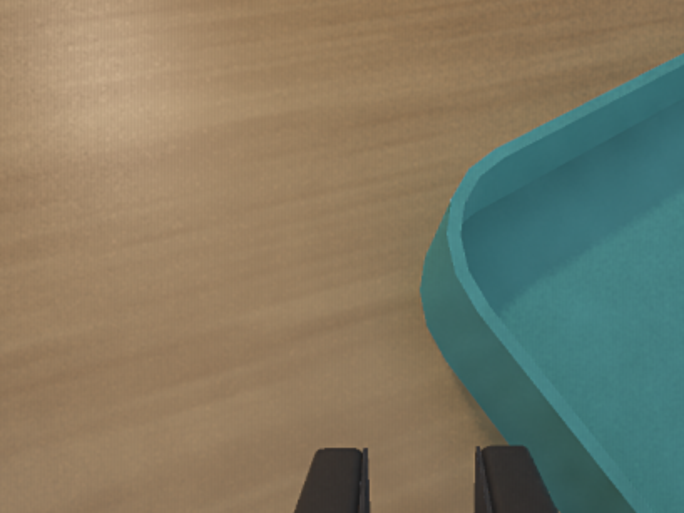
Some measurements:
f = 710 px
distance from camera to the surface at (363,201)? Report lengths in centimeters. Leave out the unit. 16.4
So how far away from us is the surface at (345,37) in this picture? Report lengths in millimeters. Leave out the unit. 188
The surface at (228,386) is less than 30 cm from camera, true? Yes
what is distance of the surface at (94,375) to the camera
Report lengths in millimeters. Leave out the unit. 136
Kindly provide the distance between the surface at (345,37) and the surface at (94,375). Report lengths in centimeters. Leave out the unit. 10.6
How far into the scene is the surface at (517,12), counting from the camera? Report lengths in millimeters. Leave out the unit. 203
